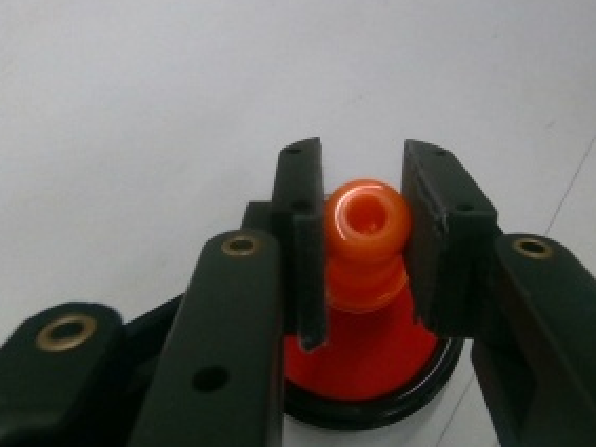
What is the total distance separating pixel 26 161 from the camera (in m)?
0.159

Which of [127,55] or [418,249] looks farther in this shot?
[127,55]

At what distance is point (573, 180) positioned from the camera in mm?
166

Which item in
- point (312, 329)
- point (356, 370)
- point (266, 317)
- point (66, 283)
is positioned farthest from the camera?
point (66, 283)

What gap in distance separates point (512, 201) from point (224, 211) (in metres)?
0.102

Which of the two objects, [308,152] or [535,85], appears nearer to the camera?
[308,152]

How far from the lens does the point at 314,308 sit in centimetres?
8.3

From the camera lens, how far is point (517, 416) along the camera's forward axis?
6.7cm

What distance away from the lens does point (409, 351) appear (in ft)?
0.393

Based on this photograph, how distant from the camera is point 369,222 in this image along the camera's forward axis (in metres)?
0.103

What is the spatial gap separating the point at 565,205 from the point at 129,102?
0.542 feet

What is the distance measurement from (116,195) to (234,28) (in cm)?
9.2

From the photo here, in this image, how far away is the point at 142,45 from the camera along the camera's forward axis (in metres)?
0.189

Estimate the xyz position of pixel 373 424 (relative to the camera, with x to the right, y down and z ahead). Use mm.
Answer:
(19, 49, 111)

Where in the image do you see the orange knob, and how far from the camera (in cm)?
[365,216], 10.2 cm

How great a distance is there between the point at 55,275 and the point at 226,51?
4.26 inches

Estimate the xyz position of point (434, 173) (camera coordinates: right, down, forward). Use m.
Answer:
(0.028, -0.010, 0.091)

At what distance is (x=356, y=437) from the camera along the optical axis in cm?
12.0
